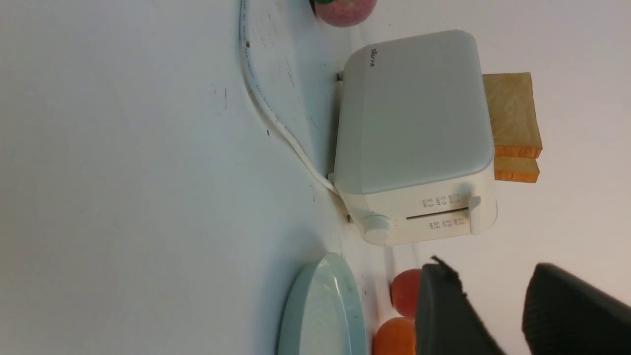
Which is closest to the camera between the spot at 367,204 and the spot at 39,155?
A. the spot at 367,204 B. the spot at 39,155

B

Which is closest to the camera between the spot at 440,39 and the spot at 254,206?
A. the spot at 254,206 B. the spot at 440,39

A

Which is closest to the camera between the spot at 139,61 and the spot at 516,36?
A. the spot at 139,61 B. the spot at 516,36

A

What's the distance from my viewpoint to the spot at 178,292?
A. 13.5 cm B. 21.0 cm C. 8.7 cm

B

The spot at 139,61 from the spot at 39,155, distance?
A. 3.9 cm B. 7.1 cm C. 23.9 cm D. 13.1 cm

B

Tell me how far it is between the spot at 440,39 and the spot at 367,204.
A. 21.1 cm B. 37.2 cm C. 12.0 cm

A

What's the as-the-crow-flies distance from the spot at 178,292 to the spot at 254,206?
A. 2.7 cm B. 1.4 cm C. 9.3 cm D. 5.0 cm

C

